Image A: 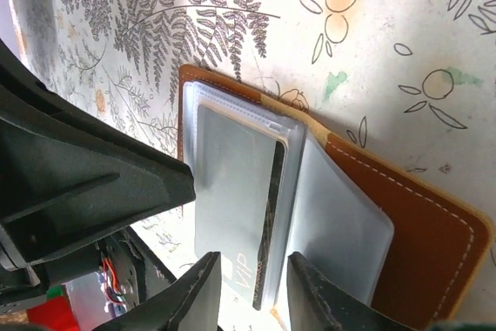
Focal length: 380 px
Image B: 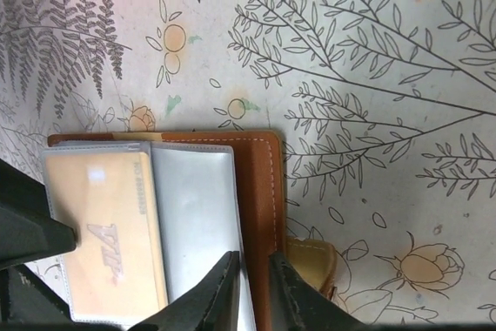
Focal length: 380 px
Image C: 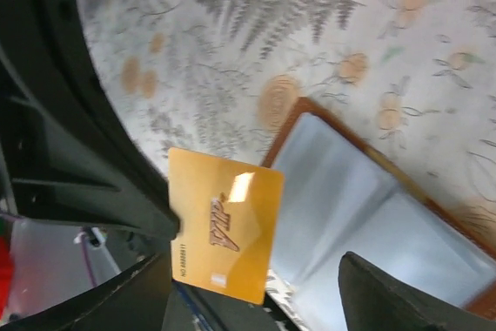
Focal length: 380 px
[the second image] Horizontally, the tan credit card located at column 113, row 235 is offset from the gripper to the left.
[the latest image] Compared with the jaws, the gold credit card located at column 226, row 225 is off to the left.
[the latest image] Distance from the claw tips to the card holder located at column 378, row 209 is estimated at 8.5 centimeters.
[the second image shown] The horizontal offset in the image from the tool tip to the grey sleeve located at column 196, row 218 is 2.5 centimeters to the left.
